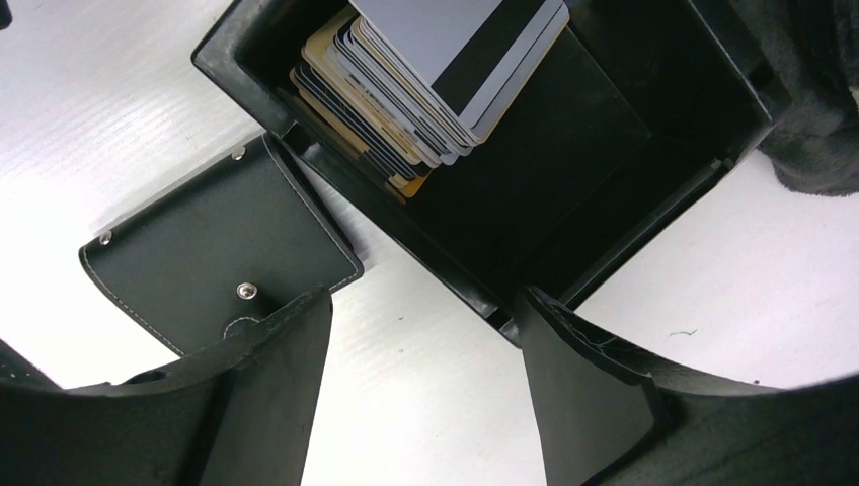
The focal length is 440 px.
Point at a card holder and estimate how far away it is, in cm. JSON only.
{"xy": [234, 243], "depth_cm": 20.0}
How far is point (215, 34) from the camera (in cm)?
11.5
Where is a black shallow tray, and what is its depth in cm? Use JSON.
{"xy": [651, 100], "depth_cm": 19.2}
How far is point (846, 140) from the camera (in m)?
0.21
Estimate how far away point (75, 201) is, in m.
0.20
